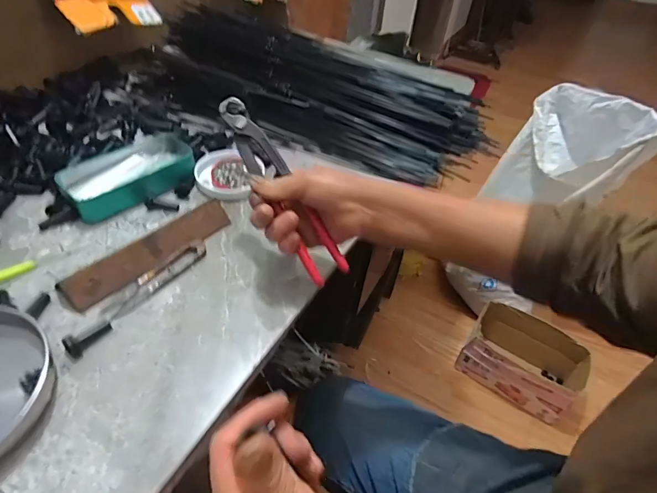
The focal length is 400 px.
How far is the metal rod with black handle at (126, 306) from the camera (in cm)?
39.3
